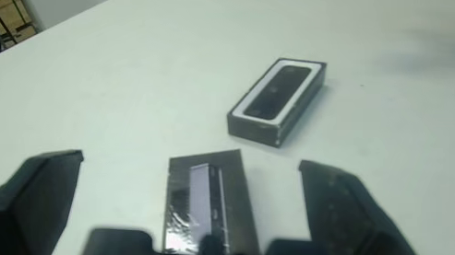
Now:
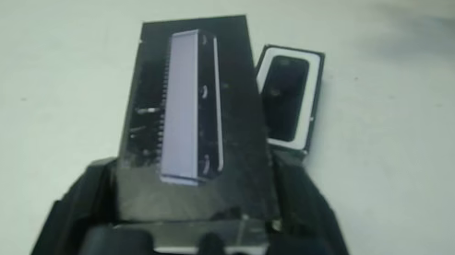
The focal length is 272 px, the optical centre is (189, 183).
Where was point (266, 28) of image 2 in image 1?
[294, 50]
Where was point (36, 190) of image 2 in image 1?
[92, 146]
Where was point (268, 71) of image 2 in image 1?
[274, 75]
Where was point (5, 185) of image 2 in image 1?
[75, 142]
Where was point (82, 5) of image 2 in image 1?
[158, 40]
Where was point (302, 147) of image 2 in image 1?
[277, 123]
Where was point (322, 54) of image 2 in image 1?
[324, 63]
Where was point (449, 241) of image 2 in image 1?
[403, 207]
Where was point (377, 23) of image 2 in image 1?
[402, 45]
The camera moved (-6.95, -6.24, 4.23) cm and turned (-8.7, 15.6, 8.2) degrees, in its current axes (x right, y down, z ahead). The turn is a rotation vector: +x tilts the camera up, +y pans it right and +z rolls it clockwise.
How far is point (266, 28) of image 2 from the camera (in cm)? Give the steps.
In image 1: (294, 50)
Lens distortion: small
Without the rotation = (294, 50) rotated by (8.7, -15.6, -8.2) degrees = (198, -5)
Parallax in x = 198 - 266 = -68 px
Pixels from centre = 198 - 189 = 9 px
Depth = (focal length * move right - pixels from centre * move ahead) / parallax = (272 * (-6.95) - 9 * 4.23) / (-68) = (-1890.4 - 38.07) / (-68) = -1928.47 / (-68) = 28.4 cm
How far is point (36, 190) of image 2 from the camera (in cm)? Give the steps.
In image 1: (92, 146)
Lens distortion: small
Without the rotation = (92, 146) rotated by (8.7, -15.6, -8.2) degrees = (-17, 116)
Parallax in y = 116 - 190 = -74 px
Pixels from centre = 116 - 183 = -67 px
Depth = (focal length * move down - pixels from centre * move ahead) / parallax = (272 * (-6.24) - (-67) * 4.23) / (-74) = (-1697.28 - (-283.41)) / (-74) = -1413.87 / (-74) = 19.1 cm
